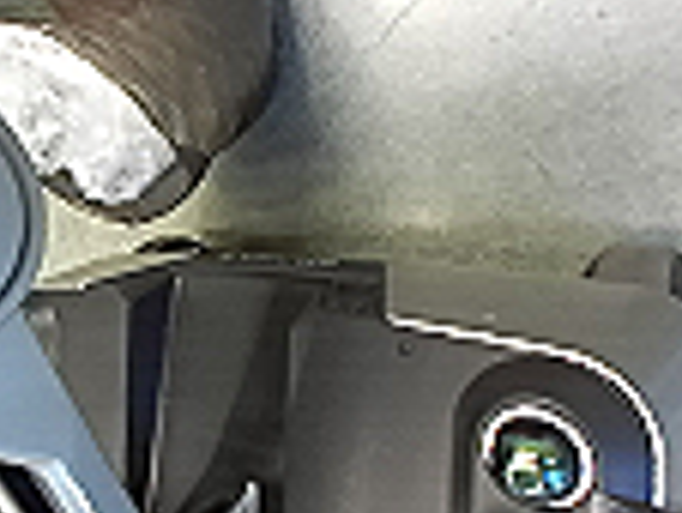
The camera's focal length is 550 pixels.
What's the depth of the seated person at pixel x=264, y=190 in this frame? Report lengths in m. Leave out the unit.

no seated person visible

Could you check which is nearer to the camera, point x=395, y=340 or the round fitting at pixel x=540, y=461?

round fitting at pixel x=540, y=461

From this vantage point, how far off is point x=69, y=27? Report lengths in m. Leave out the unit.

0.454

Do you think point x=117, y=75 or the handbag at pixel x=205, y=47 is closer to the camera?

not visible

